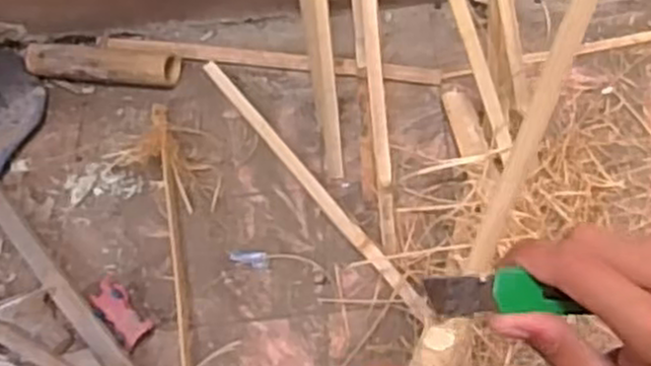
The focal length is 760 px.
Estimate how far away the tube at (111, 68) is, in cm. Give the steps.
Edge pixels: (24, 58), (180, 72)
True span ≈ 26.3 cm
Apparent span = √((180 − 24)² + (72 − 58)²) = 157 px
Distance from the camera = focal length × true span / apparent span = 760 × 26.3 / 157 = 127.3 cm
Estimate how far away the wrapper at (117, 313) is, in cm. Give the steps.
Edge pixels: (98, 284), (143, 339)
True span ≈ 9.9 cm
Apparent span = √((143 − 98)² + (339 − 284)²) = 71 px
Distance from the camera = focal length × true span / apparent span = 760 × 9.9 / 71 = 106.0 cm
